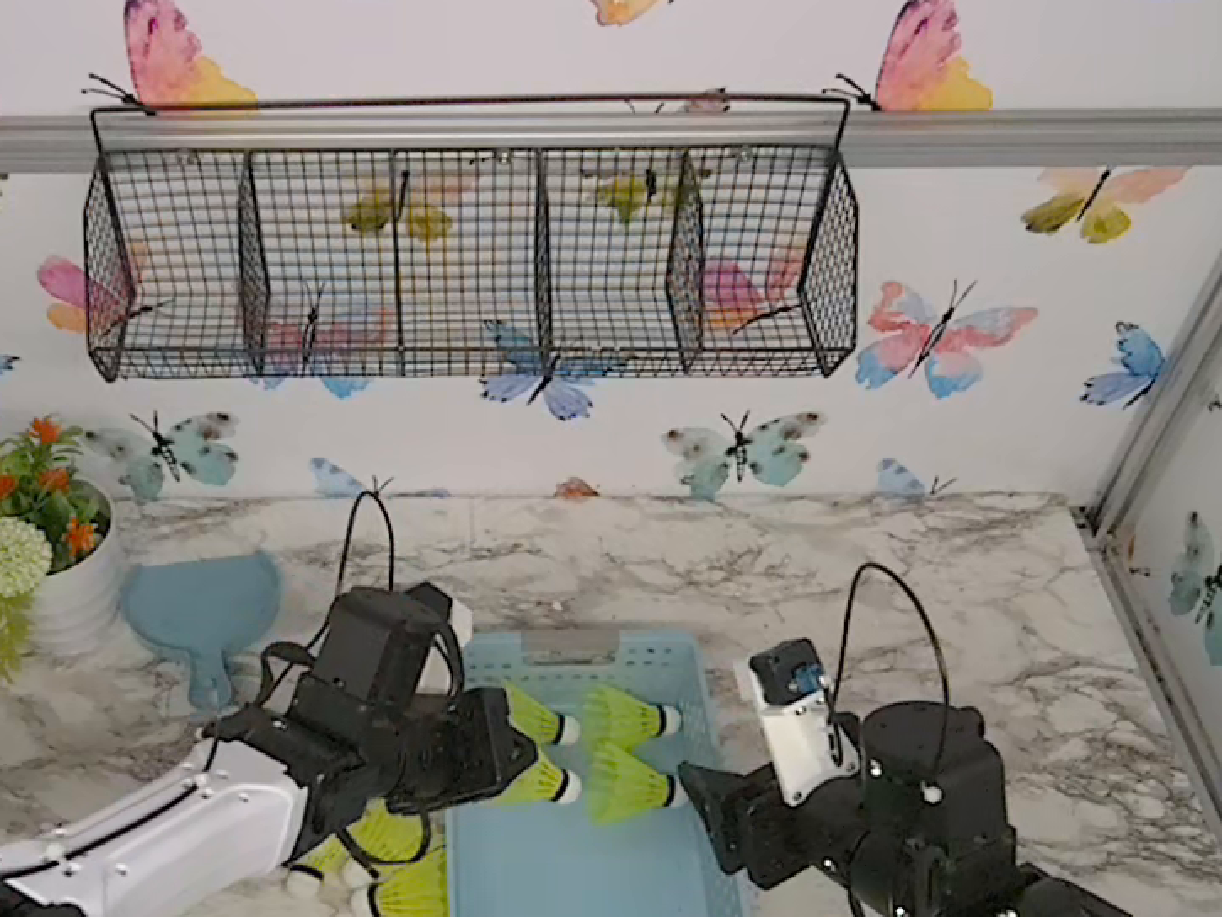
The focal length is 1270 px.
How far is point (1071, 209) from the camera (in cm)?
103.1
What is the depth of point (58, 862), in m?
0.530
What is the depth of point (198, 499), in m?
1.254
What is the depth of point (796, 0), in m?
0.901
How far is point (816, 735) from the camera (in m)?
0.729
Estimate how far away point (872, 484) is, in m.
1.256
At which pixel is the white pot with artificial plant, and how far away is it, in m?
(34, 533), 1.014 m
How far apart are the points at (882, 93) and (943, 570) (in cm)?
44.7
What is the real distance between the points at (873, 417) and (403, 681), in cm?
65.1
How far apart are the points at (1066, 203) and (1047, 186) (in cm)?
2.5
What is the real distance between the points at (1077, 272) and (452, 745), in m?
0.689
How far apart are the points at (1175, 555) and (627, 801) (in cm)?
59.9
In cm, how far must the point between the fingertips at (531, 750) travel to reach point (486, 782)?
11.0
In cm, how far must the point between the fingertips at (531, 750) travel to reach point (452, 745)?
11.5
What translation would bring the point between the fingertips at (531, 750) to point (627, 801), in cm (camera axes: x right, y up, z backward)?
8.1, -4.7, -9.0
